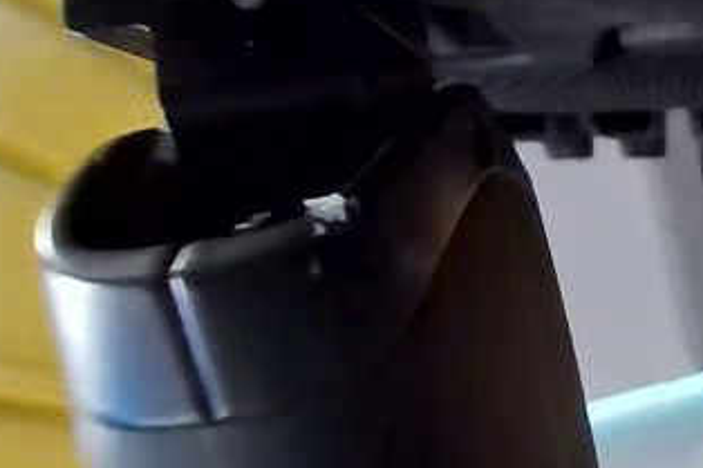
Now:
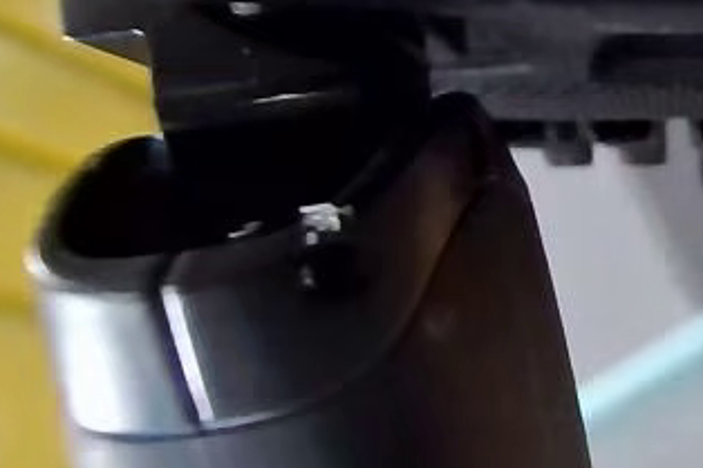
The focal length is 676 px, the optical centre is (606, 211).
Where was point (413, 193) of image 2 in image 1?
on the gripper
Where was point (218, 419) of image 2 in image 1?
moved
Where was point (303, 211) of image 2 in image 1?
on the gripper
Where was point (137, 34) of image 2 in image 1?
on the gripper
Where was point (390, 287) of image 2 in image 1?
on the gripper
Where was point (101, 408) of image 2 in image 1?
moved
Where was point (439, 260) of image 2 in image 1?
on the gripper
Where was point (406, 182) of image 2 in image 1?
on the gripper
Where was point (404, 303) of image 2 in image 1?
on the gripper
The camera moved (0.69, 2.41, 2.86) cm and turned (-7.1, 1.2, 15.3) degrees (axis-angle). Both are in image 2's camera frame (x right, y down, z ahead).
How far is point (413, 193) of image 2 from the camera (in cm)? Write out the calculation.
In image 1: it moves with the camera, so can't triangulate
Estimated depth: about 6.6 cm
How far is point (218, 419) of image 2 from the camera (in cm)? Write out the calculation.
In image 1: it moved, so can't triangulate
Estimated depth: about 5.8 cm
